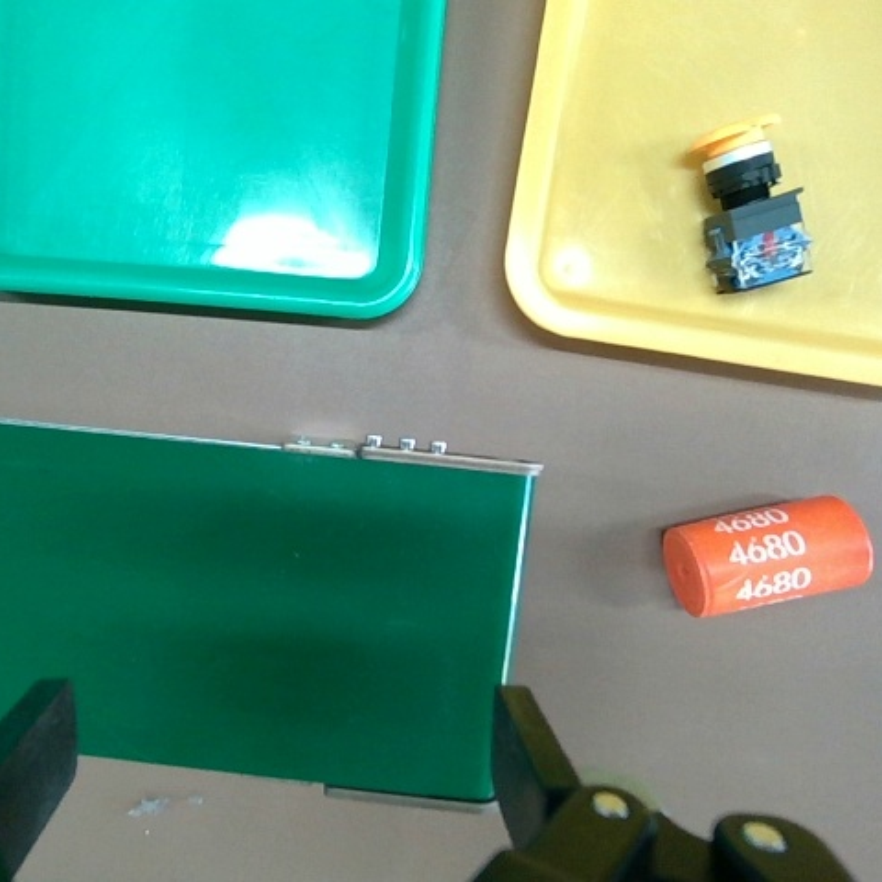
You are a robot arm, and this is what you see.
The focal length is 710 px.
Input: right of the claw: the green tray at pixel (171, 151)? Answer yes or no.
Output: no
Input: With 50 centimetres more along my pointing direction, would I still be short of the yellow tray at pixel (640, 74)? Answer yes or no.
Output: no
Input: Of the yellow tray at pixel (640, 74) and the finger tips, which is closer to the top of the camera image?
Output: the yellow tray at pixel (640, 74)
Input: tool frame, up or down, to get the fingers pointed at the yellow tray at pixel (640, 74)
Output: up
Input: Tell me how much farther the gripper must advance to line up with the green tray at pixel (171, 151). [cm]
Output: 23.1
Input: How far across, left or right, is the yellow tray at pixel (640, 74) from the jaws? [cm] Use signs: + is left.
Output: -16.6
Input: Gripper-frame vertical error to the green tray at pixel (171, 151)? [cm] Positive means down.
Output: -18.8
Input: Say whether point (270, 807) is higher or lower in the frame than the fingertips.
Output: lower
